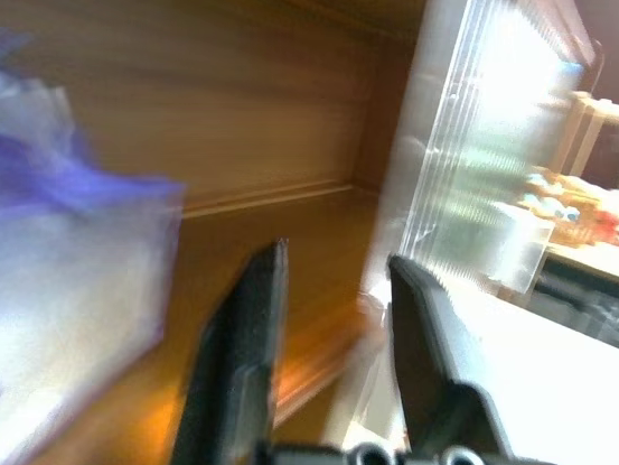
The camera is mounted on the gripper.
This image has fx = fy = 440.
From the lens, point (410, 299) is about 4 inches away.
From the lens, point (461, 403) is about 3 inches away.
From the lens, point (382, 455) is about 2 inches away.
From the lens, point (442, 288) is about 4 inches away.
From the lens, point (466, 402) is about 3 inches away.
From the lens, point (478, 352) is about 3 inches away.
